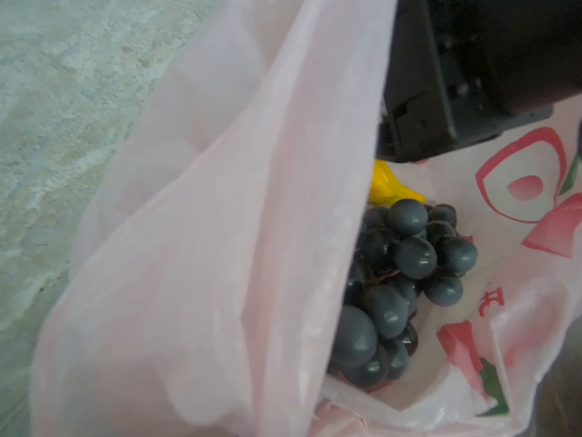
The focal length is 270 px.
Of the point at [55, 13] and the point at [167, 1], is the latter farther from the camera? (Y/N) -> Y
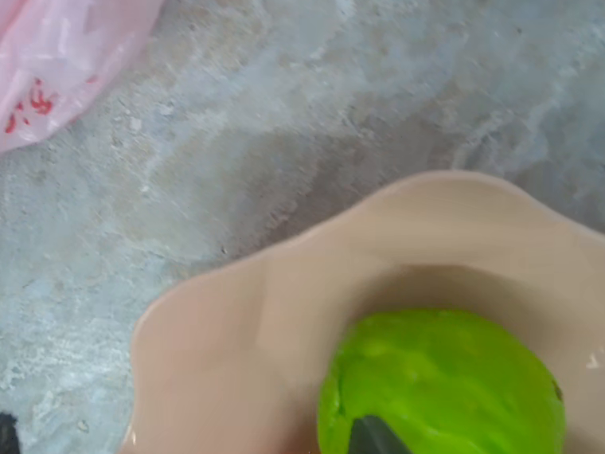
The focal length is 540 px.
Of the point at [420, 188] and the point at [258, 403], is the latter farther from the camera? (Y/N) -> Y
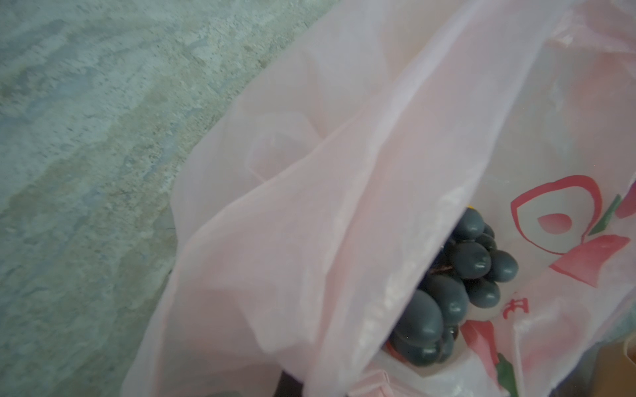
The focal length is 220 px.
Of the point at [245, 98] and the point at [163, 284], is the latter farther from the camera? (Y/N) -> N
